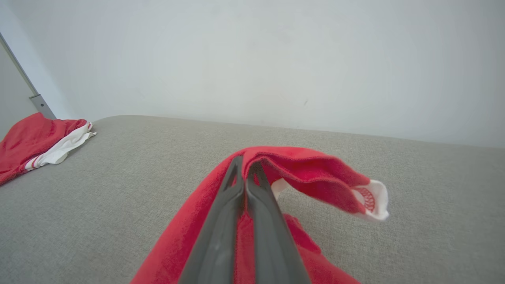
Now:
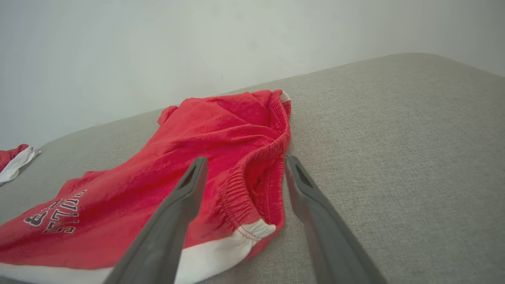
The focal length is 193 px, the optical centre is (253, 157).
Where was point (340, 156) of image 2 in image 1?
out of view
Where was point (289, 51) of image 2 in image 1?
[407, 96]
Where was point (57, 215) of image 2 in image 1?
out of view
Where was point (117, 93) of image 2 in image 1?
[188, 85]
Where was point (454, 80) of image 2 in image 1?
out of view
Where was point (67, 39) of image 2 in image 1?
[155, 16]
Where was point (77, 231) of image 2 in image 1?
out of view
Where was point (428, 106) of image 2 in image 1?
out of view
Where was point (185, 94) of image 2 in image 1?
[258, 108]
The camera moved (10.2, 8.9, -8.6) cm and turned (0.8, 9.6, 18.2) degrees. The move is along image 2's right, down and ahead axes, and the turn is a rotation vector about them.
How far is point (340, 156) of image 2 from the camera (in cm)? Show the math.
Match in image 1: out of view, so can't triangulate
Depth: about 19.5 cm
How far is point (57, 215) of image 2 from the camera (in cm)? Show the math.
Match in image 1: out of view, so can't triangulate
Depth: about 19.6 cm
